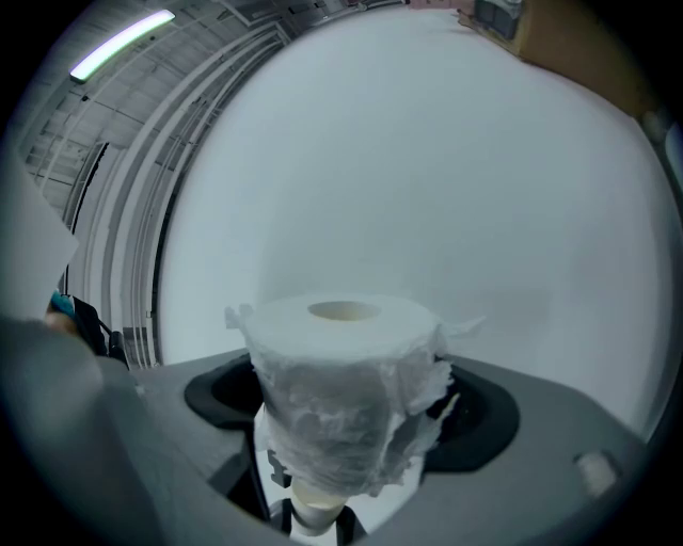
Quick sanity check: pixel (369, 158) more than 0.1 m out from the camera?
yes
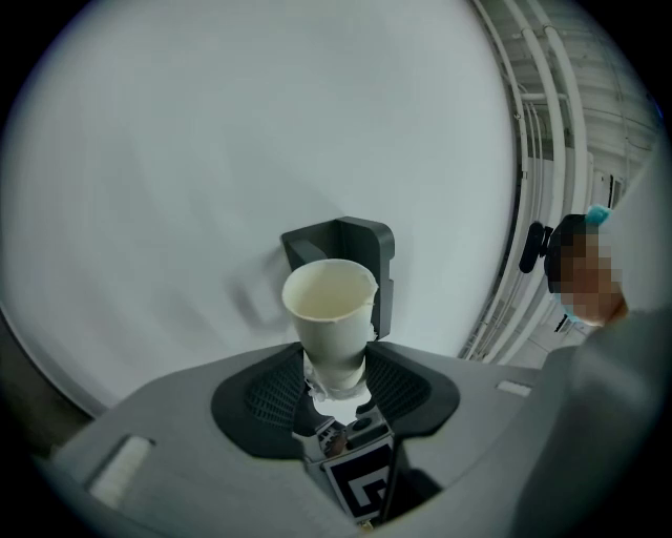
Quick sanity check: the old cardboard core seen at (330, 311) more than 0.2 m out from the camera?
no
